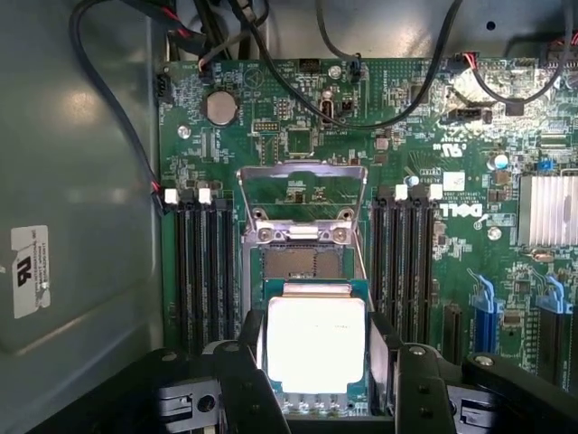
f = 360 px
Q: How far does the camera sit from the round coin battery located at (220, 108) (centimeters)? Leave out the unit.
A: 22.0
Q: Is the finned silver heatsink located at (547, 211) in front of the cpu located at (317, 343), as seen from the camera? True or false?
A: False
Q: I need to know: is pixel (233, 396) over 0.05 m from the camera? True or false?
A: True
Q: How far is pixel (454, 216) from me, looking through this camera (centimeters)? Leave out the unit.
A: 22.5
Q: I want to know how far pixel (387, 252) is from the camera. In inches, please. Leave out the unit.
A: 8.9
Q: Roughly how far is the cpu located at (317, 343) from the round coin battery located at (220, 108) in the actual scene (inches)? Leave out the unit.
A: 6.0
